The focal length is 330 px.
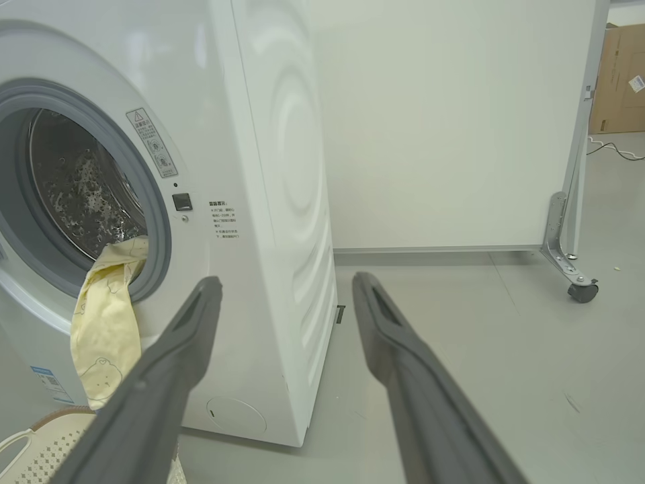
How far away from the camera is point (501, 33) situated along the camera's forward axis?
0.811m

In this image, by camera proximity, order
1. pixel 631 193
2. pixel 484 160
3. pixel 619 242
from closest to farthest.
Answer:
pixel 484 160, pixel 619 242, pixel 631 193

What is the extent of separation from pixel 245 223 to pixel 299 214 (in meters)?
0.175

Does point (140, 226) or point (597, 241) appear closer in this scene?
point (140, 226)

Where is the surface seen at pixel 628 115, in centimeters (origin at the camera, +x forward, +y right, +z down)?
(182.7, 163.6, -67.7)

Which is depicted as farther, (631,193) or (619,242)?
(631,193)

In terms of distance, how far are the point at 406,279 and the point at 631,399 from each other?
1.794 feet

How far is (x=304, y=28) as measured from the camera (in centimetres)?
51.4

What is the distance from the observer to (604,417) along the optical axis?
605 mm

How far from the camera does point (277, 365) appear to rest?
470 millimetres

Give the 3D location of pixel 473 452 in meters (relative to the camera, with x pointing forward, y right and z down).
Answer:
(0.061, 0.027, 0.038)

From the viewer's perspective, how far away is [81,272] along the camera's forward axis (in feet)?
1.726

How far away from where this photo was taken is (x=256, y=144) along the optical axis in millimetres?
374

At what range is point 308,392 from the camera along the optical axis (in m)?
0.607

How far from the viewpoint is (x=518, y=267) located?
40.99 inches

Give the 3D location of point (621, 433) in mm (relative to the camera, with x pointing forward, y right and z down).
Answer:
(574, 504, 324)

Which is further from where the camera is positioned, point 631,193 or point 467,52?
point 631,193

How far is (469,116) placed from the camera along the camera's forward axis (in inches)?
35.09

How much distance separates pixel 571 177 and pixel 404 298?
561 millimetres

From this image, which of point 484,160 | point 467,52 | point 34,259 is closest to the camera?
point 34,259

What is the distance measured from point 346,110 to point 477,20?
36.5cm

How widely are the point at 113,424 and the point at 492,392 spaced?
29.99 inches

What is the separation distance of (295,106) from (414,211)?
24.03 inches
